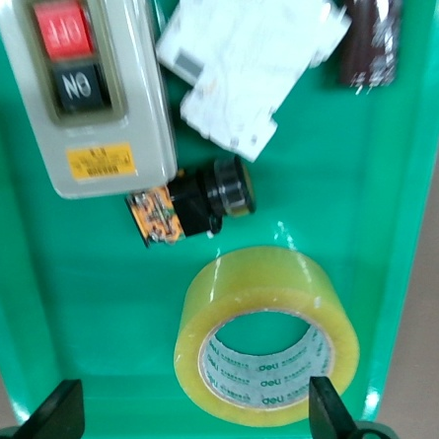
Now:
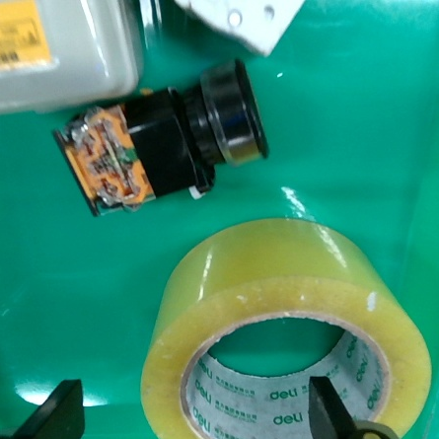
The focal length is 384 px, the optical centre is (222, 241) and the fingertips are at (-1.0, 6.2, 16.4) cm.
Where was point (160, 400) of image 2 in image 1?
[186, 364]
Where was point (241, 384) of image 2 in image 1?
[239, 360]
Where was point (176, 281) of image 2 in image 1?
[195, 287]
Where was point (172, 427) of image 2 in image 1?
[192, 383]
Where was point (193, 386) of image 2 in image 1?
[206, 358]
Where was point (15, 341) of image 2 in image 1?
[81, 327]
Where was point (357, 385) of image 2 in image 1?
[316, 358]
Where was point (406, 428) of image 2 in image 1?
[346, 385]
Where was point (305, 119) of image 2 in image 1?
[280, 184]
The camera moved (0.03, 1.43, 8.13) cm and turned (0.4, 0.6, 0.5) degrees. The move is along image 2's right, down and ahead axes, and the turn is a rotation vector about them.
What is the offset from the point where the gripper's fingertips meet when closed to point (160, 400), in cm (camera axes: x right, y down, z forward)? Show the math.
In image 1: (186, 364)
Lens distortion: small
Without the rotation = (186, 364) rotated by (-0.4, -0.6, -0.5) degrees = (183, 367)
Disparity in y = 367 - 400 = -33 px
Pixels from centre = 367 - 241 = 126 px
Depth = (focal length * move down - pixels from centre * move ahead) / disparity = (384 * 1.43 - 126 * 8.13) / (-33) = (549.12 - 1024.38) / (-33) = -475.26 / (-33) = 14.4 cm
Right of the camera = (x - centre x) * depth / focal length = (160 - 222) * 14.4 / 384 = -2.3 cm
Down from the camera = (y - centre y) * depth / focal length = (400 - 241) * 14.4 / 384 = 6.0 cm
Offset = (right, down, depth) - fingertips = (-2.3, 6.0, 14.4) - (-1.0, 6.2, 16.4) = (-1.3, -0.2, -2.0) cm
Would closing now pinch that exact spot? yes
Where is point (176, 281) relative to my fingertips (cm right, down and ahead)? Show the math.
In image 1: (195, 287)
Lens distortion: small, but the shift is too small to rely on once the turn is undone
Estimated depth: about 16.1 cm
Right of the camera = (x - centre x) * depth / focal length = (176 - 222) * 16.1 / 384 = -1.9 cm
Down from the camera = (y - centre y) * depth / focal length = (281 - 241) * 16.1 / 384 = 1.7 cm
Offset = (right, down, depth) - fingertips = (-1.9, 1.7, 16.1) - (-1.0, 6.2, 16.4) = (-0.9, -4.5, -0.3) cm
Would closing now pinch that exact spot? no
